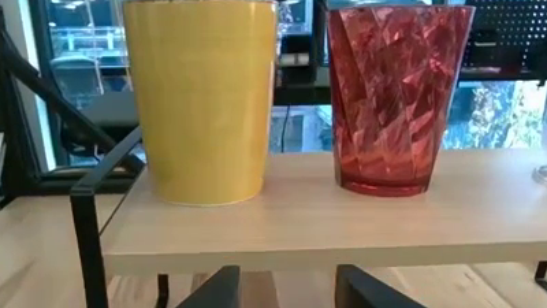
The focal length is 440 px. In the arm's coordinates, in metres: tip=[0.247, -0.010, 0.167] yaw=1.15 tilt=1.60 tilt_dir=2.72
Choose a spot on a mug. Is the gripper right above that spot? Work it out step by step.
Mug: at (203, 95)
Where the gripper would land: below the image
Gap right in the image ≈ -0.038 m
Gap up in the image ≈ 0.155 m
Image right, in the arm's axes = (cos(yaw), sin(yaw)) = (cos(1.15), sin(1.15)) = (0.408, 0.913)
Image up, in the arm's axes = (-sin(yaw), cos(yaw)) = (-0.913, 0.408)
Move = gap right × image right + gap up × image up = -0.038 × (0.408, 0.913) + 0.155 × (-0.913, 0.408) = (-0.157, 0.029) m
New position = tip + move = (0.247, -0.010) + (-0.157, 0.029) = (0.090, 0.019) m
Distance to move = √((-0.157)² + 0.029²) = 0.160 m
Lined up (within 0.02 m)? 0.160 ≥ 0.02, so no
